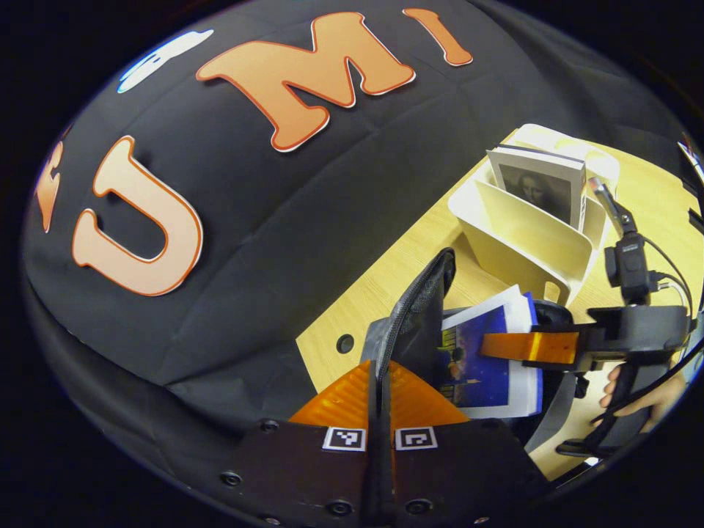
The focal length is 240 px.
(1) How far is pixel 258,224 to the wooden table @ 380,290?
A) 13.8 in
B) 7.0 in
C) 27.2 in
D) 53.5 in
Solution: A)
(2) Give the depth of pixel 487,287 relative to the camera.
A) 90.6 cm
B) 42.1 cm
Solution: B)
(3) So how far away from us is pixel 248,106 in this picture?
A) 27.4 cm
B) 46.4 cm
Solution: A)
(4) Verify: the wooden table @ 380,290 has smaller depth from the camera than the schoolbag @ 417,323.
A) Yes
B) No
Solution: B)
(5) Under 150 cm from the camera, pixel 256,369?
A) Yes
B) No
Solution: A)
